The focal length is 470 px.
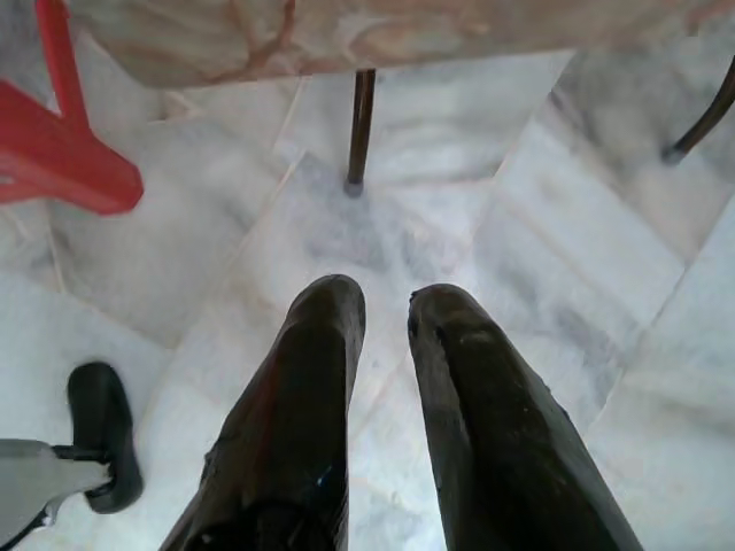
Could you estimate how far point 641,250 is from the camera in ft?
2.26

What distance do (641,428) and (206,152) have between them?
746 millimetres

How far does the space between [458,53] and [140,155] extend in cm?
46.7

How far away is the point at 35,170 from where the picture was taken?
1.516 ft

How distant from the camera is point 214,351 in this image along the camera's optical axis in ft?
2.10

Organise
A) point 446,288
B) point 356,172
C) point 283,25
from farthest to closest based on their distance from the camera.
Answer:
point 356,172 > point 283,25 > point 446,288

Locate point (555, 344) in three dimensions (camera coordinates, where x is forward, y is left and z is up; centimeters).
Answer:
(67.5, -27.6, -10.8)

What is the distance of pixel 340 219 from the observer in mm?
658

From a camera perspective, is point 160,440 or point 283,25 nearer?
point 283,25

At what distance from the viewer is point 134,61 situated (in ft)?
1.11

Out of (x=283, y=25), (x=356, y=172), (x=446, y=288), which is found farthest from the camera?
(x=356, y=172)

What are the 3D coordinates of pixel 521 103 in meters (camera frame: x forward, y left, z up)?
(0.682, -0.230, 0.247)

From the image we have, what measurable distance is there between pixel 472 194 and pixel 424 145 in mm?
100

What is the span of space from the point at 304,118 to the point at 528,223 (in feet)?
1.17

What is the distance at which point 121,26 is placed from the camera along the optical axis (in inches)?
11.77

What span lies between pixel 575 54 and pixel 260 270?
0.57 m

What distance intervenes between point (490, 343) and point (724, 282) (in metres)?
0.81

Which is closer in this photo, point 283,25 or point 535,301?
point 283,25

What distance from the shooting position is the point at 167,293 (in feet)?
2.10

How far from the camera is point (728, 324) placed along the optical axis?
693 millimetres

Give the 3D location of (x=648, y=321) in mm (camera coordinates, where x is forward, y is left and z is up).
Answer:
(686, -419, -76)

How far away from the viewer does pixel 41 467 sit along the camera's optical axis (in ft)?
1.35
